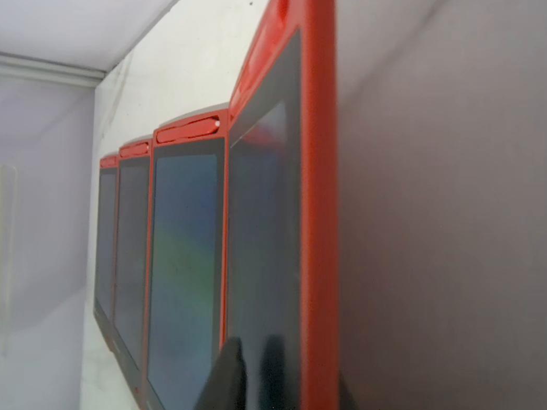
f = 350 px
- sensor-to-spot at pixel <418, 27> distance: 10.2 cm
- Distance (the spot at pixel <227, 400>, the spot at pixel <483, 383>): 6.4 cm
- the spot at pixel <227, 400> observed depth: 7.6 cm
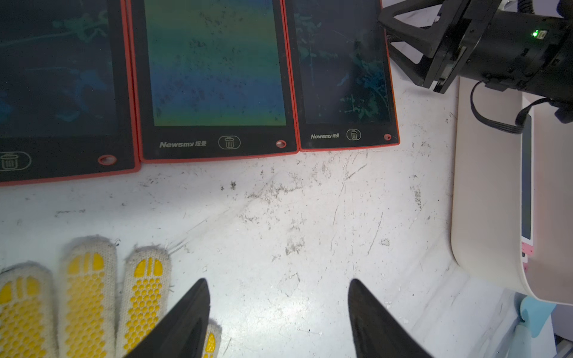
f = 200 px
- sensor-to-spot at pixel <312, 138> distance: 22.3 cm
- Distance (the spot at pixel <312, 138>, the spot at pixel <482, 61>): 18.1 cm
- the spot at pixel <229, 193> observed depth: 18.9 cm
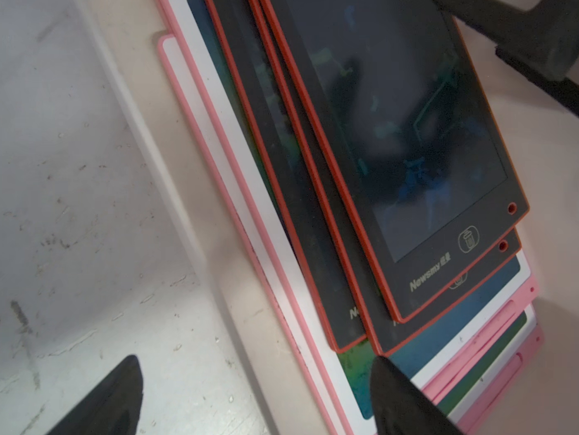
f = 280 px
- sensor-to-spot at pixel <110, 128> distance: 13.0 cm
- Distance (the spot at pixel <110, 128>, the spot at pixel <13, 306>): 8.6 cm
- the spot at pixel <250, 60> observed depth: 13.7 cm
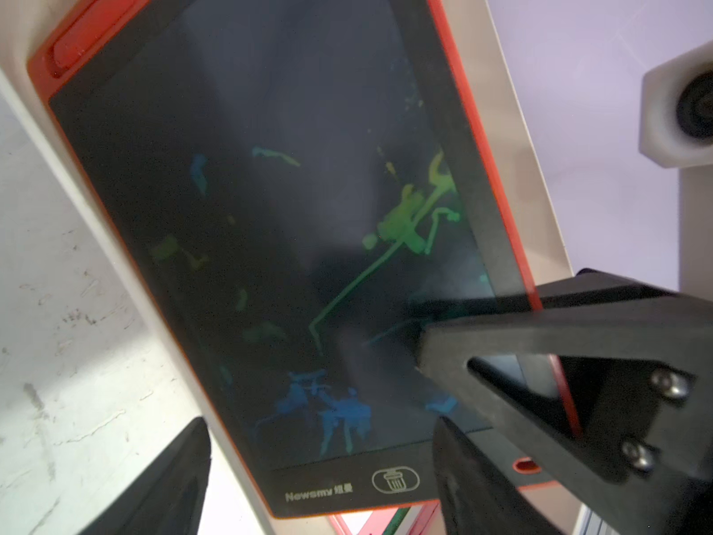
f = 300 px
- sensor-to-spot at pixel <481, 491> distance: 7.1 cm
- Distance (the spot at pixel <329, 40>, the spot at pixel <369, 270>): 7.1 cm
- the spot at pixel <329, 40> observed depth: 9.2 cm
